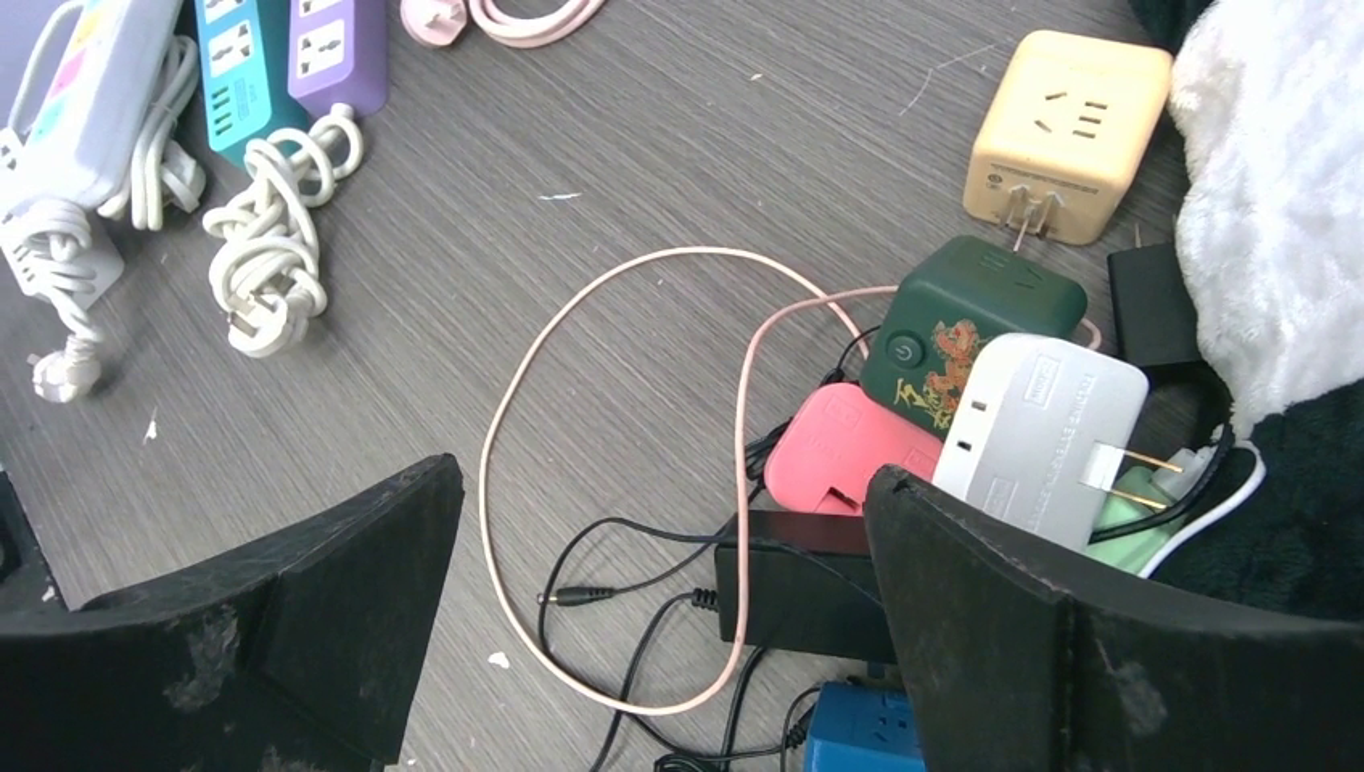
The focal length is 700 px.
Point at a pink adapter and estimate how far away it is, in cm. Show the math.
Location: (845, 438)
Opposite edges: (819, 512), (887, 410)
Apparent size = √((887 − 819)² + (512 − 410)²) = 123 px
Real size ≈ 4.8 cm
Distance from the camera = focal length × real size / apparent size = 700 × 4.8 / 123 = 27.3 cm
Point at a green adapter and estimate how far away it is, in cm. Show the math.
Location: (978, 293)
Opposite edges: (872, 399), (1036, 266)
Apparent size = √((1036 − 872)² + (399 − 266)²) = 211 px
Real size ≈ 7.6 cm
Distance from the camera = focal length × real size / apparent size = 700 × 7.6 / 211 = 25.2 cm
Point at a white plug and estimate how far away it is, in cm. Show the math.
Location: (1054, 398)
Opposite edges: (960, 402), (1118, 463)
Apparent size = √((1118 − 960)² + (463 − 402)²) = 169 px
Real size ≈ 5.4 cm
Distance from the camera = focal length × real size / apparent size = 700 × 5.4 / 169 = 22.4 cm
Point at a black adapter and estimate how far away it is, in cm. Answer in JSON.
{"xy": [811, 615], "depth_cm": 25.1}
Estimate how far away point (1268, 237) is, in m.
0.20
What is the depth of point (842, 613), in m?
0.25
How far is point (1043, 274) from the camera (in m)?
0.25
